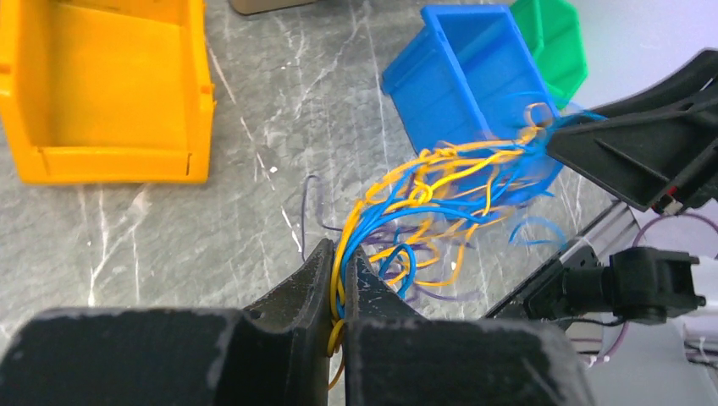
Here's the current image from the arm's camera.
Q1. What's the approach distance from the fingertips to the blue bin at (462, 84)? Roughly is fine. Reply in plain English.
A1. Estimated 10 in.

Q2. In order to align with the blue bin at (462, 84), should the arm translate left or right? Reply in plain English.
A2. My answer: right.

Q3. Let me know the depth of the yellow bin at (108, 103). Roughly is fine. Reply in plain English.
A3. The camera is 12 in from the yellow bin at (108, 103).

Q4. With respect to the gripper, is the yellow bin at (108, 103) located on the left or on the right? Reply in plain English.
A4. Left, as far as I can tell.

